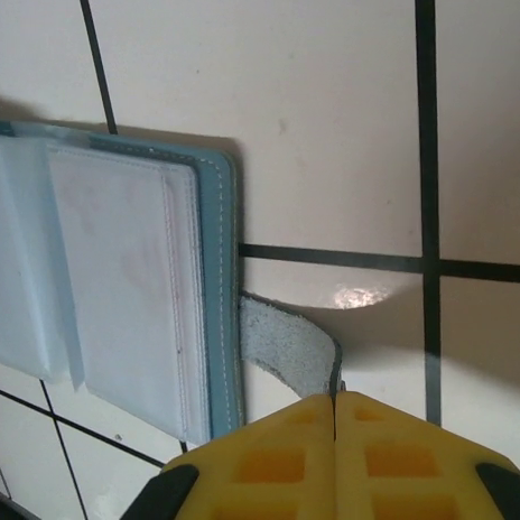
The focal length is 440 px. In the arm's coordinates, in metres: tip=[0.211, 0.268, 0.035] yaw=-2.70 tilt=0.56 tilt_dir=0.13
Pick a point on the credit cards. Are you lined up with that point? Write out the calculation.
Credit cards: at (112, 262)
Where the gripper would land: (382, 365)
Error right in the image ≈ -0.084 m
Error up in the image ≈ 0.020 m
Image right, in the arm's axes = (cos(yaw), sin(yaw)) = (cos(-2.70), sin(-2.70)) = (-0.904, -0.427)
Image up, in the arm's axes = (-sin(yaw), cos(yaw)) = (0.427, -0.904)
Move = error right × image right + error up × image up = -0.084 × (-0.904, -0.427) + 0.020 × (0.427, -0.904) = (0.084, 0.018) m
Target = tip + move = (0.211, 0.268) + (0.084, 0.018) = (0.295, 0.286) m
Length of the move = √(0.084² + 0.018²) = 0.086 m
Lined up (within 0.02 m)? 0.086 ≥ 0.02, so no
